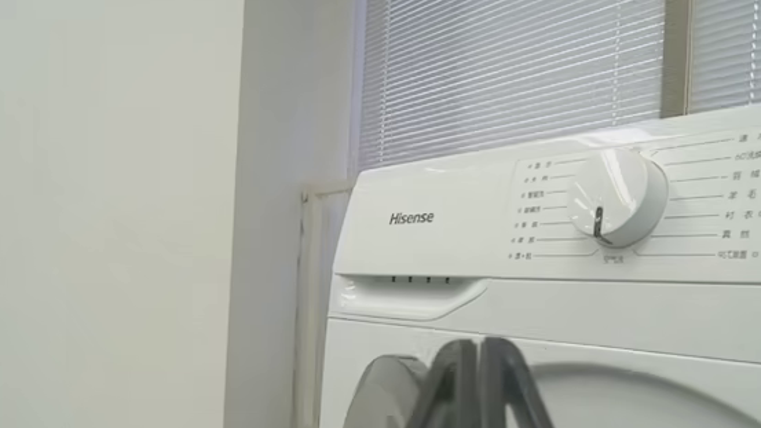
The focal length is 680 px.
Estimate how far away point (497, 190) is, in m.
0.398
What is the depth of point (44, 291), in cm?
136.6
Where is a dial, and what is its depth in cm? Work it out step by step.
Pixel: (618, 186)
Endpoints: (574, 176), (658, 218)
Apparent span = sqrt((658 - 574)^2 + (218 - 176)^2) = 94 px
Physical span: about 4.9 cm
Depth = focal length * physical span / apparent span = 680 * 4.9 / 94 = 35.4 cm
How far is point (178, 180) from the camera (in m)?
1.377
